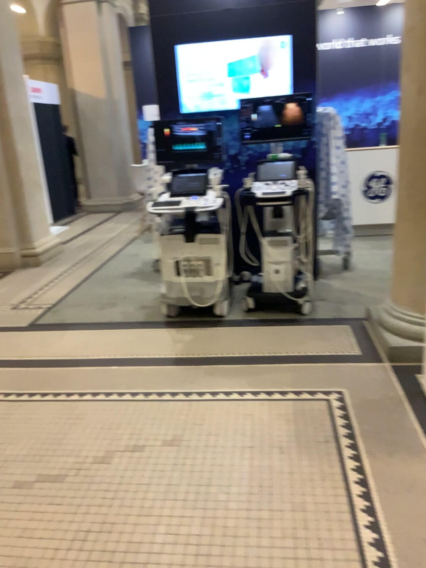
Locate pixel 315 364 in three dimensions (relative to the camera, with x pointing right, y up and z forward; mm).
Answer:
(650, -544, 3004)

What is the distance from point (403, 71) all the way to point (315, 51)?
151 centimetres

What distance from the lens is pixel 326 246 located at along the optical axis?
472 centimetres

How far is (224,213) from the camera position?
4.07 metres

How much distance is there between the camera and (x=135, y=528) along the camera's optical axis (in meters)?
1.84

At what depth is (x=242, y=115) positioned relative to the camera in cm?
402

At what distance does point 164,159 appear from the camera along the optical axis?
12.5 feet

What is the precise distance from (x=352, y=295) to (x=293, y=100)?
1.74 m

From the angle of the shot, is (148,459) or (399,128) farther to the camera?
(399,128)

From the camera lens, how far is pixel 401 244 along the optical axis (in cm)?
294

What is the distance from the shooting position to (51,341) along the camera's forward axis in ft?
11.8

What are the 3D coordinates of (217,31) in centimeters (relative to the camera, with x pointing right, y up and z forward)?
(5, 210, 405)

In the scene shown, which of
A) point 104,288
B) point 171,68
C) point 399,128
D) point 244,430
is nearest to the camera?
point 244,430

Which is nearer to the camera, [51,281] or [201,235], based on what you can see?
[201,235]

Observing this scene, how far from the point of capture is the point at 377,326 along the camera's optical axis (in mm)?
3363

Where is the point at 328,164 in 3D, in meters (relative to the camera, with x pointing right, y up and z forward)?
(1.03, 1.01, 4.22)

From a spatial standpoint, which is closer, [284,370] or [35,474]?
[35,474]

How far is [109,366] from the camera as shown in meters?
3.18

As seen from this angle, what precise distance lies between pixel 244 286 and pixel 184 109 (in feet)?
5.42

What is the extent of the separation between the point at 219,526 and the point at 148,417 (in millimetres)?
853

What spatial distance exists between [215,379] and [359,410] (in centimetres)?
86

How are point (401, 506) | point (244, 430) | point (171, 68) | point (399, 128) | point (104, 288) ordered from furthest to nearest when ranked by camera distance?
point (104, 288) > point (171, 68) > point (399, 128) > point (244, 430) > point (401, 506)

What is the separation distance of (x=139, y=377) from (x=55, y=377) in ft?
1.83
